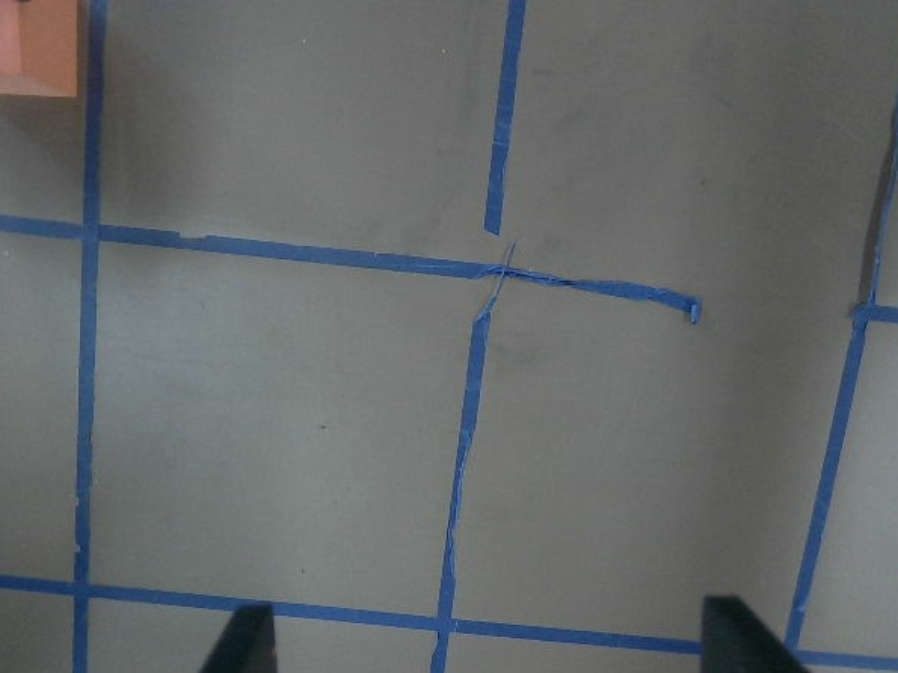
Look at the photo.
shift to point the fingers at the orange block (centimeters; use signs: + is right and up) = -23.0, +20.2
